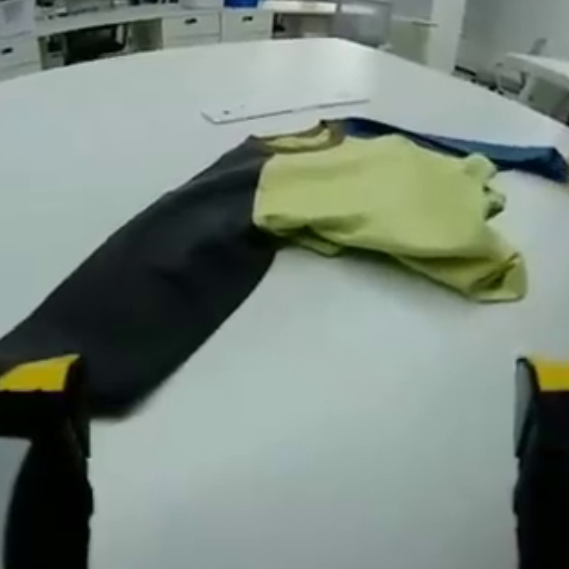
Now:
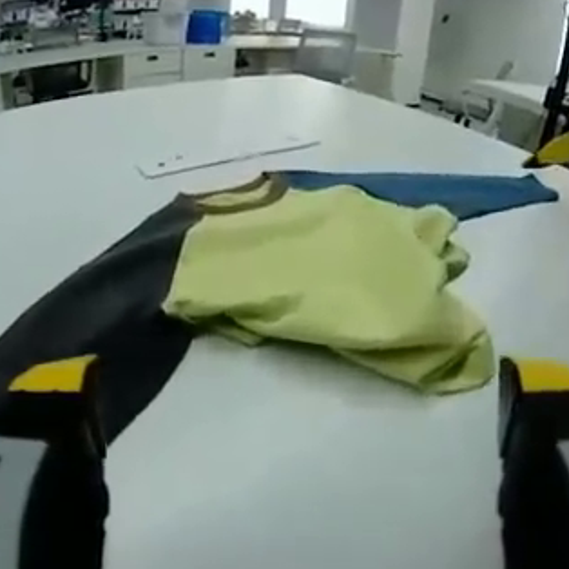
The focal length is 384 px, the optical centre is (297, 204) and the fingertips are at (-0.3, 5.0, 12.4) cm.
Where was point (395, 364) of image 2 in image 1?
[448, 272]
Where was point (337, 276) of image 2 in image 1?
[400, 201]
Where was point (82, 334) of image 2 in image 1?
[180, 246]
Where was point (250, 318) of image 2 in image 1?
[330, 229]
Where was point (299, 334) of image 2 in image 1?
[371, 243]
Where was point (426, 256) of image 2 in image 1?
[473, 188]
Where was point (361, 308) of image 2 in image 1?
[420, 227]
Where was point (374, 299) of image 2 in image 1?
[430, 220]
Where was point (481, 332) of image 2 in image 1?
[516, 254]
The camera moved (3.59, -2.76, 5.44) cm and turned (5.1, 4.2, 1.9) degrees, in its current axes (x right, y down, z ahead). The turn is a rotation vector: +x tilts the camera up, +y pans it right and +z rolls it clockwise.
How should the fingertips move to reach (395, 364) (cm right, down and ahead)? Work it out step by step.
Same point in image 1: (448, 272)
Lens distortion: too large to triangulate
Depth by eye ≈ 22.1 cm
Right of the camera ≈ 6.2 cm
Down from the camera ≈ 10.1 cm
Offset = (right, down, depth) - fingertips = (6.2, 10.1, 22.1) - (-0.3, 5.0, 12.4) = (6.5, 5.1, 9.7) cm
Between the fingers? no
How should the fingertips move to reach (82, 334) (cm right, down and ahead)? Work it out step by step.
Same point in image 1: (180, 246)
Lens distortion: too large to triangulate
Depth by eye ≈ 22.3 cm
Right of the camera ≈ -14.8 cm
Down from the camera ≈ 9.0 cm
Offset = (right, down, depth) - fingertips = (-14.8, 9.0, 22.3) - (-0.3, 5.0, 12.4) = (-14.5, 4.0, 9.9) cm
Between the fingers? no
